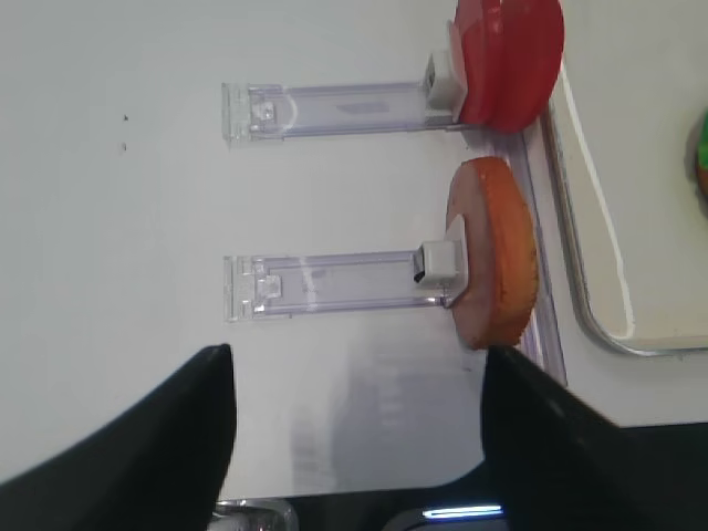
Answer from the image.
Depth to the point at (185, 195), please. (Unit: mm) 328 mm
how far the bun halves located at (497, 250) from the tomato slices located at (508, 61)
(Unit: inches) 4.5 in
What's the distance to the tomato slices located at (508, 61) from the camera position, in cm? 28.1 cm
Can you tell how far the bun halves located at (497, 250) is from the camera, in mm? 224 mm
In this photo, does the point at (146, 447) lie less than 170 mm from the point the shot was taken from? Yes
